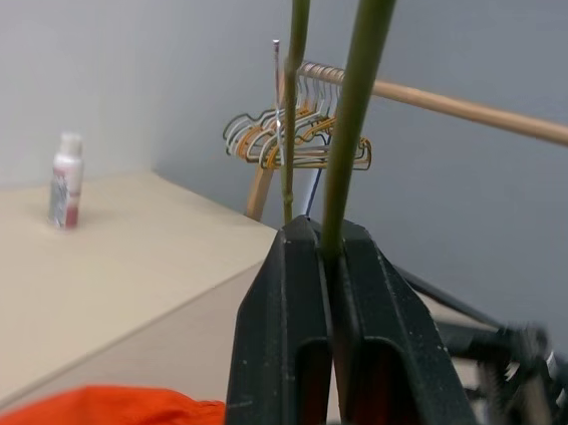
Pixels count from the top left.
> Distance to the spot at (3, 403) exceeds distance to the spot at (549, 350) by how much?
It's 9.9 cm deeper.
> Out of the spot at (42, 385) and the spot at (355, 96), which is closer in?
Going with the spot at (355, 96).
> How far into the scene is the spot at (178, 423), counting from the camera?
It's 28.7 cm away.
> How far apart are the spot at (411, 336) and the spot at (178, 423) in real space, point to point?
~28.0 cm
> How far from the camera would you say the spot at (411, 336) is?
Around 6.2 cm.
